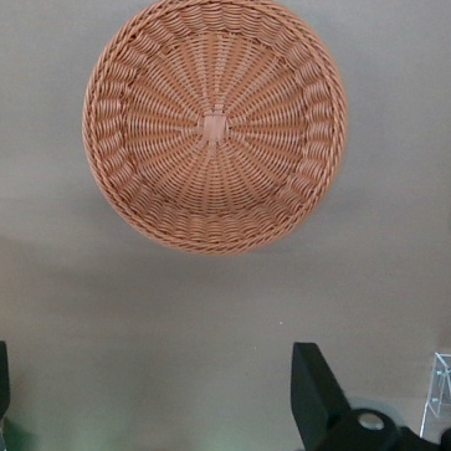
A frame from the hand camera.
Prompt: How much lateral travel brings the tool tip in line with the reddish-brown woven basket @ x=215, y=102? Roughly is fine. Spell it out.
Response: two inches right

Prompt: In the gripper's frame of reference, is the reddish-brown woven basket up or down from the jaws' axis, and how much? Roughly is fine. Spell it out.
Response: four inches up

